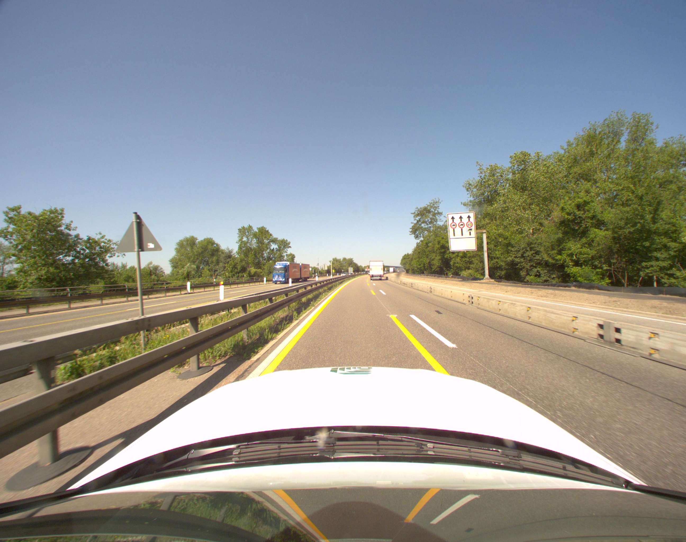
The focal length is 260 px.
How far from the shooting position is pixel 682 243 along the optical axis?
1300 cm

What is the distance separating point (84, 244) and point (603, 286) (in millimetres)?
40787

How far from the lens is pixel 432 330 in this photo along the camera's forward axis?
6.55 m

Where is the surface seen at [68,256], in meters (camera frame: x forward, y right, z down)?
(21.56, -23.47, -1.07)

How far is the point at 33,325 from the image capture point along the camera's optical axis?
11.0m

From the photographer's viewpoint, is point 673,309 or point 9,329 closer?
point 673,309

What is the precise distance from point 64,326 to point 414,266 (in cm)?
7554

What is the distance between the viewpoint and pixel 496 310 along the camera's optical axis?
893cm

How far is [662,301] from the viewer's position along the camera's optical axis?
9307 mm

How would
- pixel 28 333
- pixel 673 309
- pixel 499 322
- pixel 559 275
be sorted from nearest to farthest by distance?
pixel 499 322 < pixel 673 309 < pixel 28 333 < pixel 559 275

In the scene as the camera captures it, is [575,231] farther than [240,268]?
No

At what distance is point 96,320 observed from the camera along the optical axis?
12.3m

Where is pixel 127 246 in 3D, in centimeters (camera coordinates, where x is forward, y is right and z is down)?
(505, -433, -44)

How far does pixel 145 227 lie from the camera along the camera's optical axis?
202 inches

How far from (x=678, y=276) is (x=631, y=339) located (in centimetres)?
1496

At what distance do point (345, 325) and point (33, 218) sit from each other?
27.8 m

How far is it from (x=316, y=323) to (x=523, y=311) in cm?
610

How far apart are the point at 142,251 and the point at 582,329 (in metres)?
9.28

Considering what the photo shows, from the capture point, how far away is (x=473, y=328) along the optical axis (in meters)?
6.86

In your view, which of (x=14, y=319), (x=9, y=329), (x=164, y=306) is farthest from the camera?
(x=164, y=306)

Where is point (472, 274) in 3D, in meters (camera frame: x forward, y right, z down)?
(37.20, 18.11, 0.78)

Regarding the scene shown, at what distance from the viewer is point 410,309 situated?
10.3 meters

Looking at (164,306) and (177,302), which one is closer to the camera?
(164,306)
